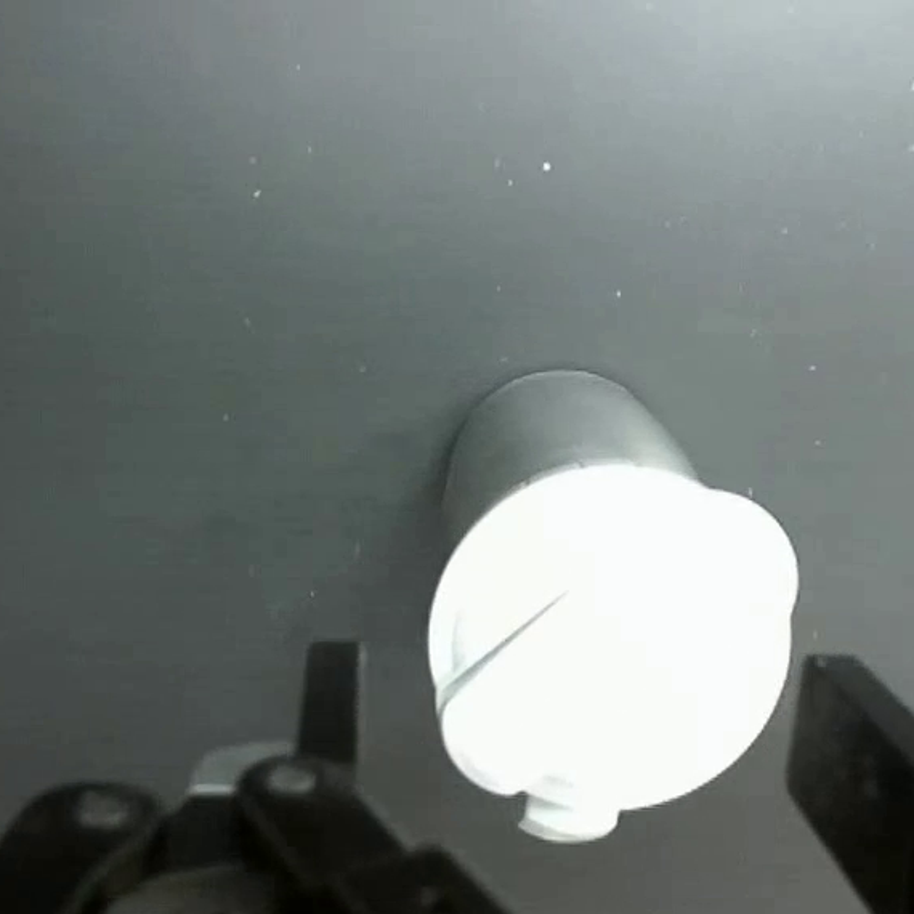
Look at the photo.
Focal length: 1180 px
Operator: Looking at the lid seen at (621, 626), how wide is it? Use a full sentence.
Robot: The real-world width of the lid seen at (621, 626) is close to 9.0 cm.
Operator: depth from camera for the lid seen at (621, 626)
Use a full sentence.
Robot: From the lens, the lid seen at (621, 626) is about 28.6 cm away.
